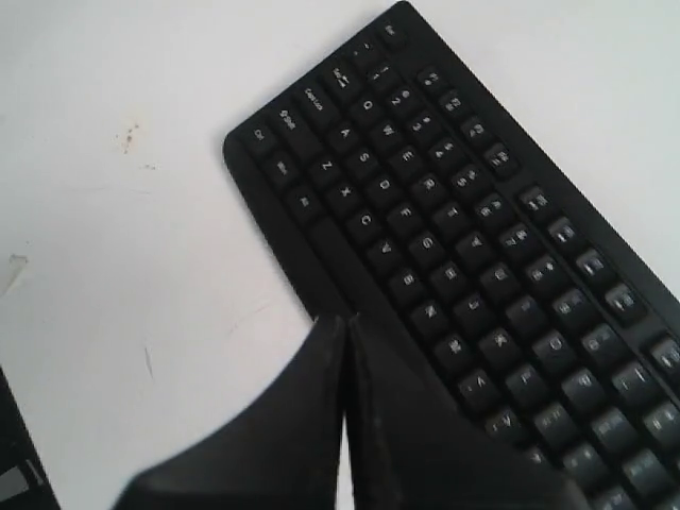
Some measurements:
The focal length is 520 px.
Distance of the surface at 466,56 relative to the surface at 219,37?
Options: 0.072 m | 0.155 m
0.155 m

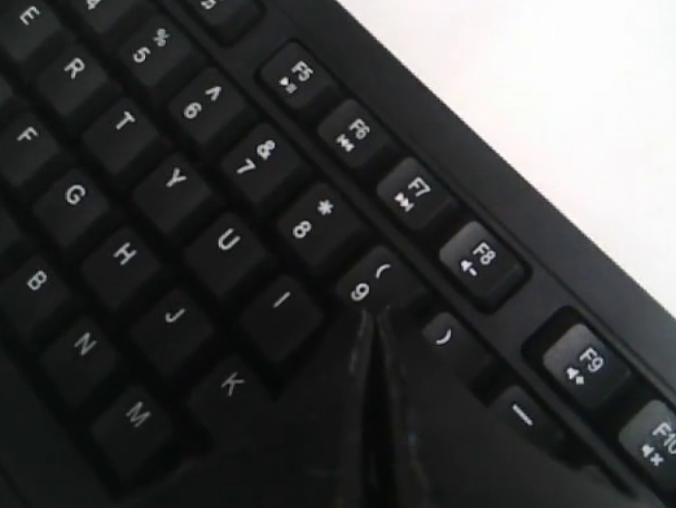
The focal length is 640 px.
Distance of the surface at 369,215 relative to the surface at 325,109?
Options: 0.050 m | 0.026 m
0.026 m

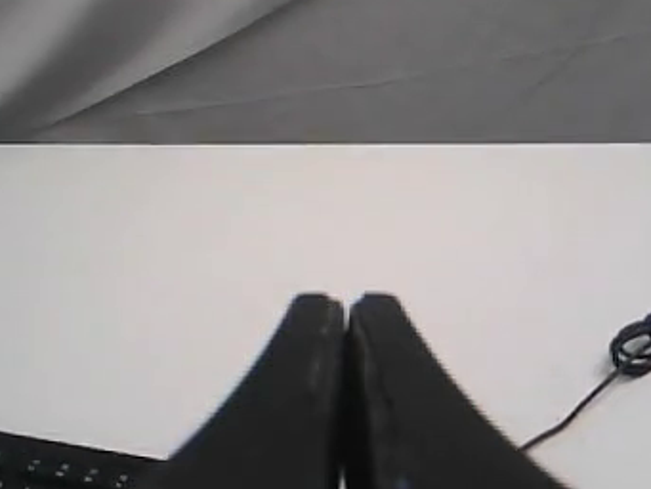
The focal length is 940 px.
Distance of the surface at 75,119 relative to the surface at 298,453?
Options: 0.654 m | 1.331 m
1.331 m

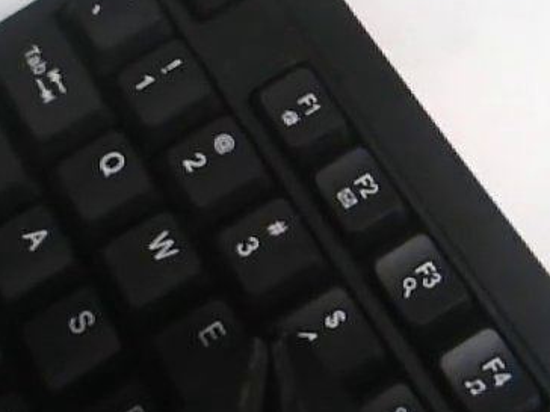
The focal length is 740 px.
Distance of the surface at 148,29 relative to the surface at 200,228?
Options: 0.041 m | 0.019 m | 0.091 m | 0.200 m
0.041 m

